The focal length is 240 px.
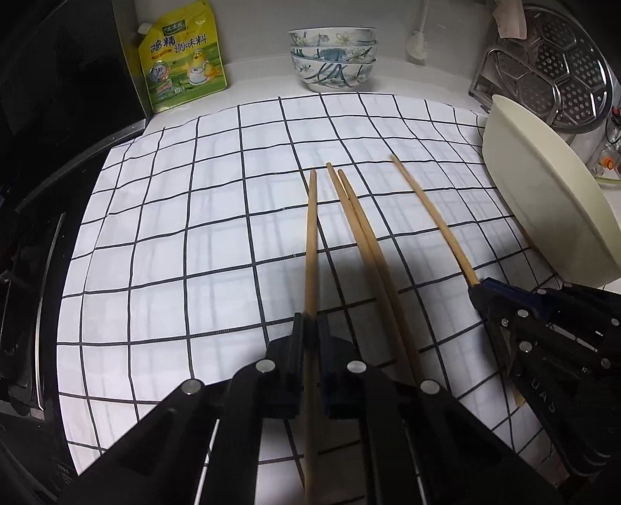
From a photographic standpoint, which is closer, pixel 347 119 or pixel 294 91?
pixel 347 119

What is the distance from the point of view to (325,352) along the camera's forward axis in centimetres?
8.3

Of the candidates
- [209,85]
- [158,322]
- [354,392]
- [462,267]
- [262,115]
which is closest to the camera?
[354,392]

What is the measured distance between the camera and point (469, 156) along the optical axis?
0.222 m

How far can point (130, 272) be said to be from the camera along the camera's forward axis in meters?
0.138

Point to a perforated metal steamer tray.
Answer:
(559, 66)

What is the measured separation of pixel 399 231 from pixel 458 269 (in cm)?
5.3

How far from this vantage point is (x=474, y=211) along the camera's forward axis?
0.585ft

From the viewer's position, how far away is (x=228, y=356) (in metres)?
0.119

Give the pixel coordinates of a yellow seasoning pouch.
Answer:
(183, 58)

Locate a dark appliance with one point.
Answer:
(58, 97)

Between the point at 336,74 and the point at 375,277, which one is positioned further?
the point at 336,74

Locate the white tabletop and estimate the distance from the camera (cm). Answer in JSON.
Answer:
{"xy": [256, 78], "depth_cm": 30.5}

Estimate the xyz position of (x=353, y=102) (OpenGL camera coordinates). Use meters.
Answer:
(0.051, 0.186, -0.232)

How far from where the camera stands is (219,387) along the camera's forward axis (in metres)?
0.068

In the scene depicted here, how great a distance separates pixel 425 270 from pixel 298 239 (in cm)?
8.9

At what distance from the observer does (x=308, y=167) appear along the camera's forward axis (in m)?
0.190

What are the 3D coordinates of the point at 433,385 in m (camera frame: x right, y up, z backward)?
(0.040, -0.040, -0.061)

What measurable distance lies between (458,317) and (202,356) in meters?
0.162

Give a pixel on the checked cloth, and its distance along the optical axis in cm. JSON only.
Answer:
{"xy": [186, 218], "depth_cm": 16.2}

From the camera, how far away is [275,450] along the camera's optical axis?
3.77 inches

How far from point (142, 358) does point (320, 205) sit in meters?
0.163
